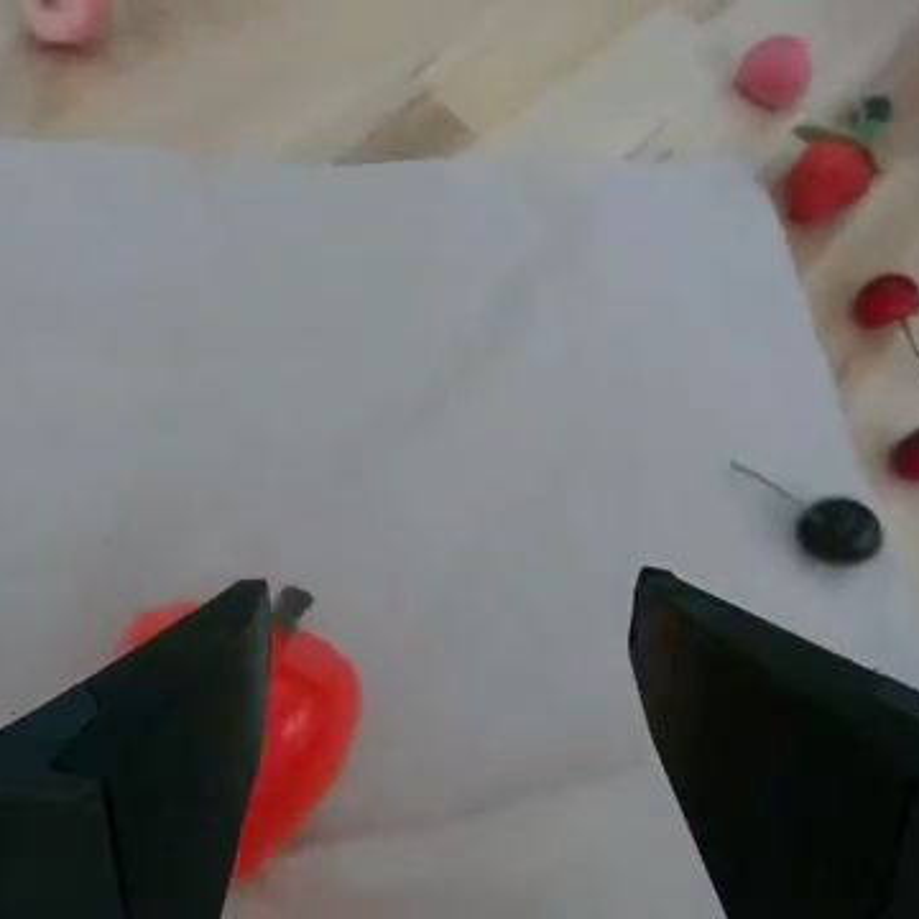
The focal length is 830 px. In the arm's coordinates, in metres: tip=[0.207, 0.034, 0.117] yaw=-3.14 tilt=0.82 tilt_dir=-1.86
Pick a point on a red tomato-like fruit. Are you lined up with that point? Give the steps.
Red tomato-like fruit: at (315, 705)
Going straight down, the gripper lands at: (304, 706)
Error right in the image: about 0.002 m
Error up in the image: about 0.000 m
Image right, in the arm's axes = (cos(yaw), sin(yaw)) = (cos(-3.14), sin(-3.14)) = (-1.000, -0.002)
Image up, in the arm's axes = (-sin(yaw), cos(yaw)) = (0.002, -1.000)
Move = error right * image right + error up * image up = 0.002 * (-1.000, -0.002) + 0.000 * (0.002, -1.000) = (-0.002, 0.000) m
Target = tip + move = (0.207, 0.034) + (-0.002, 0.000) = (0.205, 0.034) m
Length of the move = sqrt((-0.002)^2 + 0.000^2) = 0.002 m
Lined up (within 0.02 m)? 0.002 < 0.02, so yes
